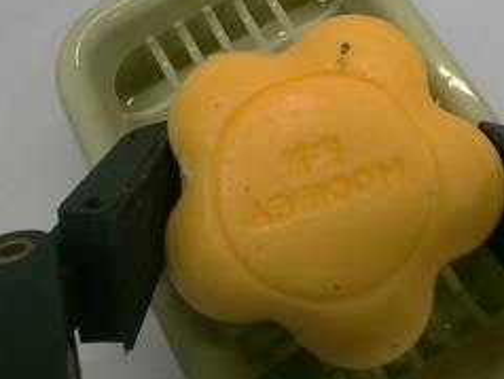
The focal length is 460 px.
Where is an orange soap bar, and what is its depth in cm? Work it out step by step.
Pixel: (333, 212)
Endpoints: (225, 320), (412, 48)
Size in pixels = sqrt((412 - 225)**2 + (320 - 48)**2) = 330 px
Actual size ~ 5.2 cm
Distance from the camera = focal length * actual size / size in pixels = 460 * 5.2 / 330 = 7.2 cm
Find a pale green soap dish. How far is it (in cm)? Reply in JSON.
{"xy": [145, 32], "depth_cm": 12.0}
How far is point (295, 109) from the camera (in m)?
0.068
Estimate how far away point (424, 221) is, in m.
0.067
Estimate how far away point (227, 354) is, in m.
0.096
